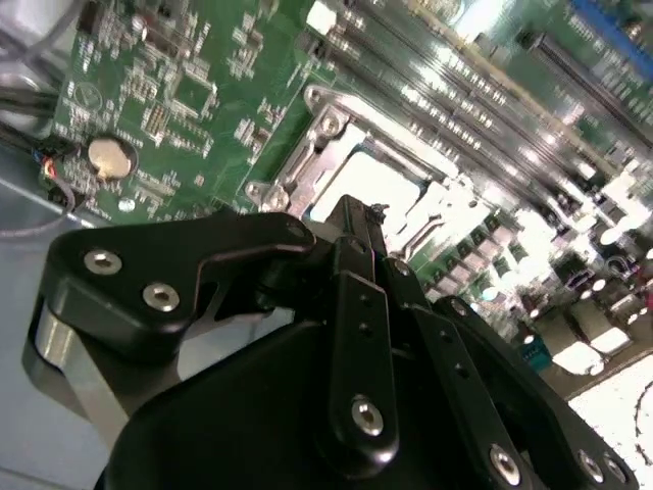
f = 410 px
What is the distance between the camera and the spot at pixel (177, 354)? 74 millimeters
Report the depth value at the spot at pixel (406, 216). 201 millimeters
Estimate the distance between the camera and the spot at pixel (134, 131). 189 millimeters
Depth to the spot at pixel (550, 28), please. 157 millimeters
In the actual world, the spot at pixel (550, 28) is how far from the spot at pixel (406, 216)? 97 millimeters
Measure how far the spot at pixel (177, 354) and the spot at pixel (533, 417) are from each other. 77 millimeters
